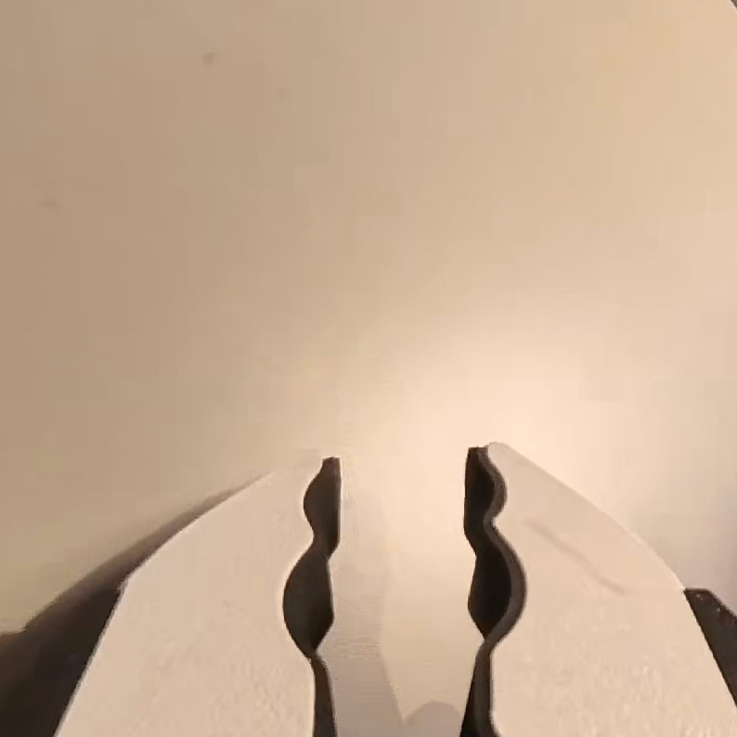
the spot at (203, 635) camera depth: 3.3 inches.
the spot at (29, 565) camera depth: 5.0 inches.
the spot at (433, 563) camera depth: 6.5 inches.
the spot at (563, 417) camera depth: 8.3 inches.
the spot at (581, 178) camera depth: 10.4 inches.
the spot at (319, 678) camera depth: 3.0 inches.
